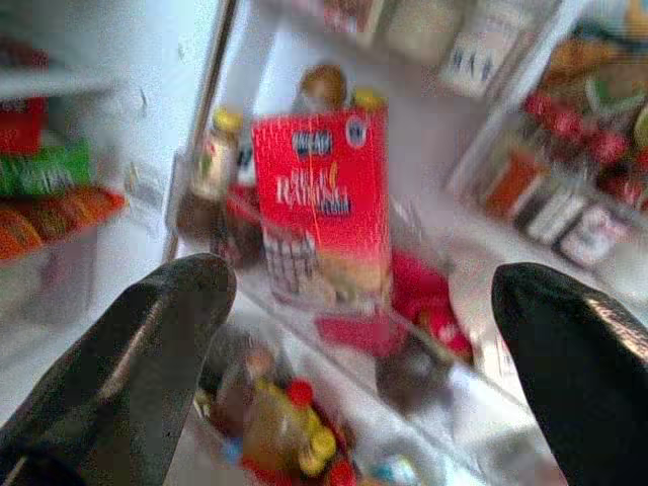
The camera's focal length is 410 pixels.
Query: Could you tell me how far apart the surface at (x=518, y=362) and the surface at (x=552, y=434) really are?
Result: approx. 1.5cm
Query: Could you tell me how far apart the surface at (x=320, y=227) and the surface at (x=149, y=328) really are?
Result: approx. 32.4cm
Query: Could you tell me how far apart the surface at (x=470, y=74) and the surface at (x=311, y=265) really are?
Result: approx. 21.8cm
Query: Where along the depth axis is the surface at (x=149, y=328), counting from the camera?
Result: approx. 6.7cm
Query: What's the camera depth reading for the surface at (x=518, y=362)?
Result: approx. 9.0cm
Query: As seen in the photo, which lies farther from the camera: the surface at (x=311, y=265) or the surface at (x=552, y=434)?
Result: the surface at (x=311, y=265)
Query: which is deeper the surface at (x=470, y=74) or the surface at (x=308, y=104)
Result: the surface at (x=308, y=104)
